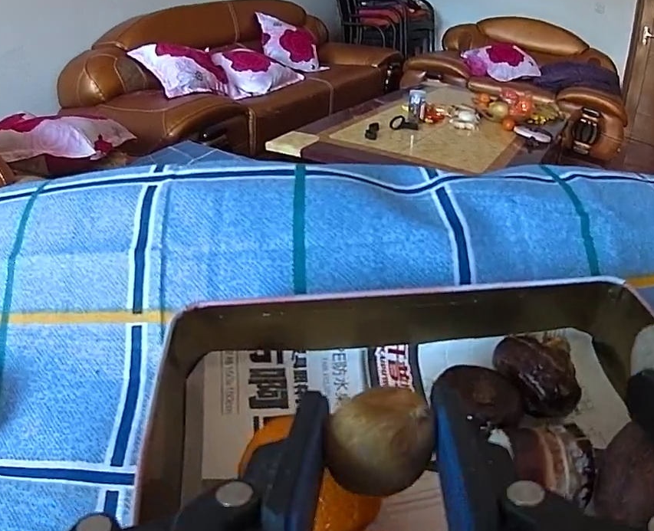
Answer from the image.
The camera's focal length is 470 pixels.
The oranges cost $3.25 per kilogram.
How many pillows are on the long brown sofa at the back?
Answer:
Three pillows
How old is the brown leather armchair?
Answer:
The photo can't show how old the armchair is.
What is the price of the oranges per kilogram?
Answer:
$3.25 per kilogram
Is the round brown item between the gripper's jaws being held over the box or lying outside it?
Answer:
It is held between the jaws over the box.
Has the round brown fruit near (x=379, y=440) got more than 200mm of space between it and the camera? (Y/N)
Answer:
N
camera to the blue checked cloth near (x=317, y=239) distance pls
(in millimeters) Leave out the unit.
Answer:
225
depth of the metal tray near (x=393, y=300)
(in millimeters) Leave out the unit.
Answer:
185
